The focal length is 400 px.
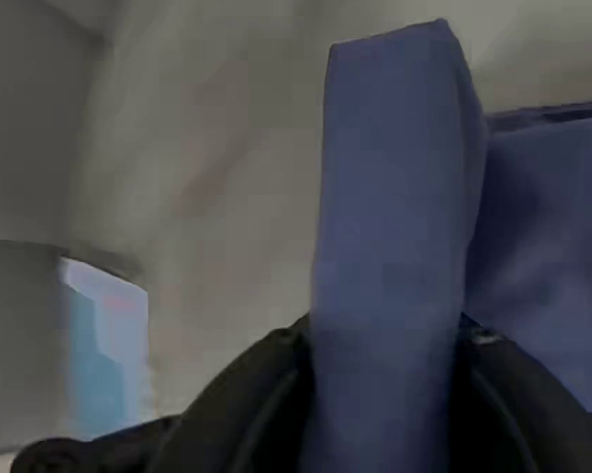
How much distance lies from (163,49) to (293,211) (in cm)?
15.8

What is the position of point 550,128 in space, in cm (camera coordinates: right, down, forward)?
(9.8, -3.9, 12.8)

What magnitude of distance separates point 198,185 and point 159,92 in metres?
0.08

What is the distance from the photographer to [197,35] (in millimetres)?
231

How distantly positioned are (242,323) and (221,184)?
7.1cm

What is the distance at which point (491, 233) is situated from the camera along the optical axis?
0.460 ft

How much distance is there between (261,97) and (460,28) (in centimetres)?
10.6

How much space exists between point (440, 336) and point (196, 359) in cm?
16.2

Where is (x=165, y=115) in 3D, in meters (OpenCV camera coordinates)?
(-0.084, -0.072, 0.238)

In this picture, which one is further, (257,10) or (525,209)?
(257,10)

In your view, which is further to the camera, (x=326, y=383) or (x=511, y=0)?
(x=511, y=0)

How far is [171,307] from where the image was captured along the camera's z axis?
0.23 metres

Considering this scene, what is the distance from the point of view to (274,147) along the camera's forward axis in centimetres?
19.3

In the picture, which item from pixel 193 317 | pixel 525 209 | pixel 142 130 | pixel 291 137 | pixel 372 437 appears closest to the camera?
pixel 372 437

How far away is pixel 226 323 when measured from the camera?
0.664 ft

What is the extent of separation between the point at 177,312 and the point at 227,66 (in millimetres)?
142

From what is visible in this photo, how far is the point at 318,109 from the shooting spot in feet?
0.59

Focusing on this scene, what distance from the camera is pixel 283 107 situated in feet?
0.63

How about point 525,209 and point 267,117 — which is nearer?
point 525,209

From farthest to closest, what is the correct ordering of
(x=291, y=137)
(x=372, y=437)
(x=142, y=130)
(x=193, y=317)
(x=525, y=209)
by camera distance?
(x=142, y=130) > (x=193, y=317) > (x=291, y=137) > (x=525, y=209) > (x=372, y=437)

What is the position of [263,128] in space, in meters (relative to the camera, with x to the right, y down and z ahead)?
(-0.018, -0.054, 0.197)

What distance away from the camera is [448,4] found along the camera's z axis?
15.0cm

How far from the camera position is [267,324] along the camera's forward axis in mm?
189
